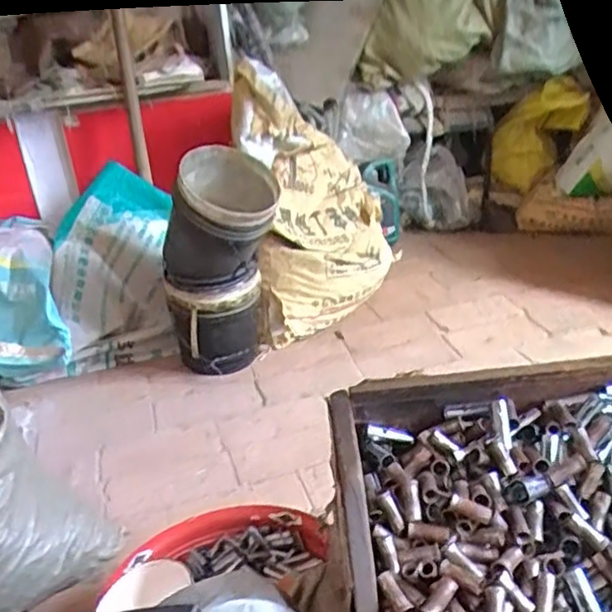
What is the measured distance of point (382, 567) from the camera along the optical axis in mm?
381

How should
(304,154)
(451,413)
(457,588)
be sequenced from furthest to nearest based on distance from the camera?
1. (304,154)
2. (451,413)
3. (457,588)

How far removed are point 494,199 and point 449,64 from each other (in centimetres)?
51.8

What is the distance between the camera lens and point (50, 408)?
1425 millimetres

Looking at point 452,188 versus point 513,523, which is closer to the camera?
point 513,523

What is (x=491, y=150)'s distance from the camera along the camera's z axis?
7.499 ft

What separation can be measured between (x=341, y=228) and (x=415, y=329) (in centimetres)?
36.6

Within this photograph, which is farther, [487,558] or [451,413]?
[451,413]

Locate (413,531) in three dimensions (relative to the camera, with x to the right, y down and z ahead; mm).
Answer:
(66, 138, 388)

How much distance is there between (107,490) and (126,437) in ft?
0.550

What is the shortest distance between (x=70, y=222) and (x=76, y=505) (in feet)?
2.664

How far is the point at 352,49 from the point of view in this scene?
2.161 meters

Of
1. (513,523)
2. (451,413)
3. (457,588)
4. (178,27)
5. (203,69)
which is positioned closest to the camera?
(457,588)

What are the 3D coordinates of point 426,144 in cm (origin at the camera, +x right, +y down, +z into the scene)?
(41.9, -56.2, 219.9)

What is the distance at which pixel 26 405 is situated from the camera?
144.7 centimetres

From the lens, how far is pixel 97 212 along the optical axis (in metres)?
1.560

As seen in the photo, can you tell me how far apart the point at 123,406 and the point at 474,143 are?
153.4 centimetres

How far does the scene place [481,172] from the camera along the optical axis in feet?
7.691

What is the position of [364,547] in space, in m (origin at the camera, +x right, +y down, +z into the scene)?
(0.034, 0.143, 0.374)

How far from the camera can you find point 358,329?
1.635 metres

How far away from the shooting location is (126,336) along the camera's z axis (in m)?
1.582

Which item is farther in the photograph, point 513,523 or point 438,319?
point 438,319

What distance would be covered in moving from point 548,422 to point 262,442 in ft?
2.866
